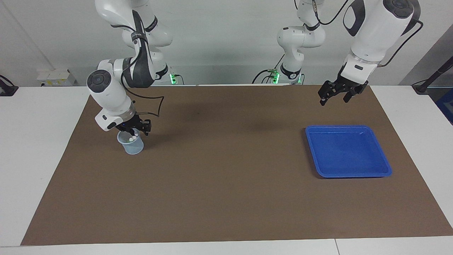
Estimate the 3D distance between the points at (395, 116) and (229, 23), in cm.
120.6
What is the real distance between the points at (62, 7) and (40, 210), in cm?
132.4
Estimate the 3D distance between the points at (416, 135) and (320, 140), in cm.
49.8
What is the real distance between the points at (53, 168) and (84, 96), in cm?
42.3
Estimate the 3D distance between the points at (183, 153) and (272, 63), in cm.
129.0
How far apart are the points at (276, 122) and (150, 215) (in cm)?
71.1
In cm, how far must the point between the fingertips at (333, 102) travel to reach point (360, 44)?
24.4
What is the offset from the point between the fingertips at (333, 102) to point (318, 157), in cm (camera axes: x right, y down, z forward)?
3.6, 22.1, 21.1
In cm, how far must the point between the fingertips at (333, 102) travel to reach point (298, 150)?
31.0
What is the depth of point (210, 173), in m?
0.93
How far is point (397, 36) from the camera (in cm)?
51.6
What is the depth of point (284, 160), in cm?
97.5
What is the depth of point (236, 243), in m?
0.78
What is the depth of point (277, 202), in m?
0.87
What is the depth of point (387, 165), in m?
0.95
